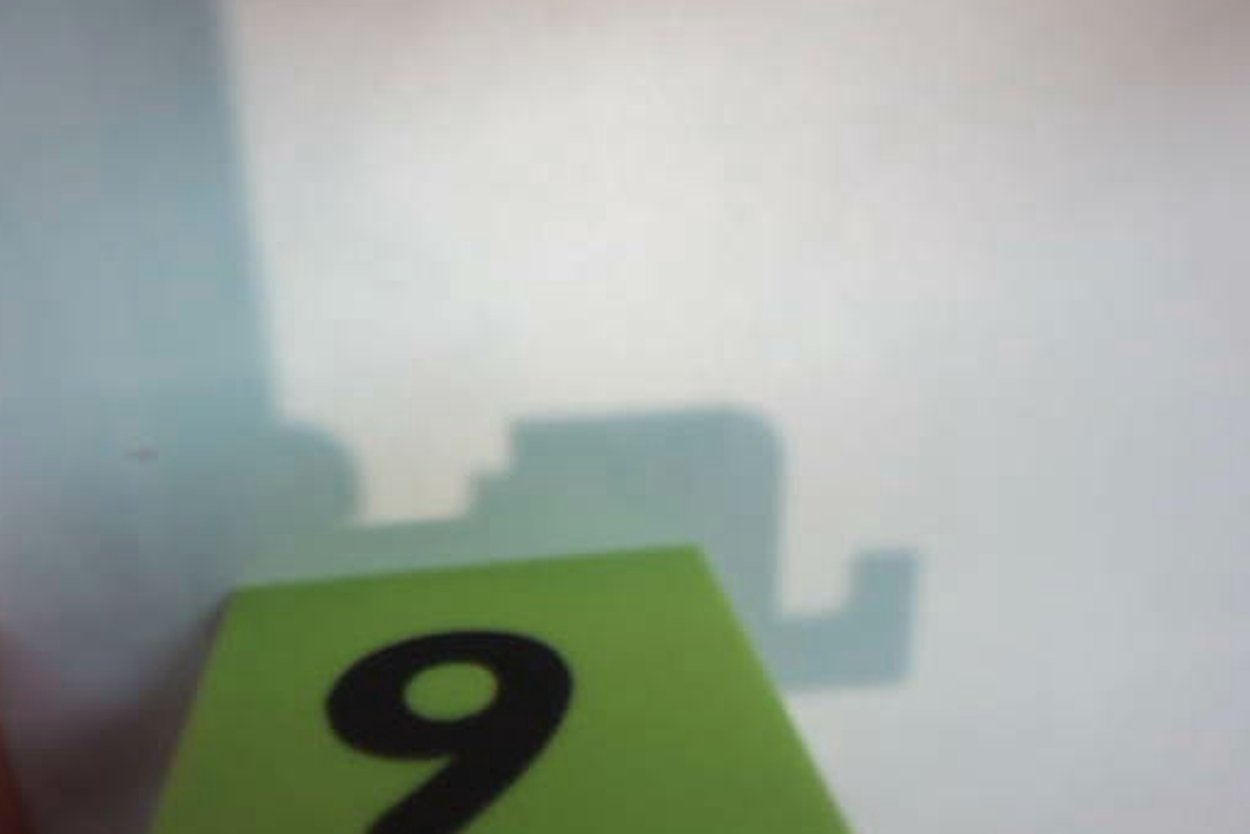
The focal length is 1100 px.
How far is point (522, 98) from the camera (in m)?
0.104
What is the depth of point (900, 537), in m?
0.127
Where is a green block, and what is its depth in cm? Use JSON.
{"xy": [495, 803], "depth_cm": 8.3}
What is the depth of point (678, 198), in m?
0.109
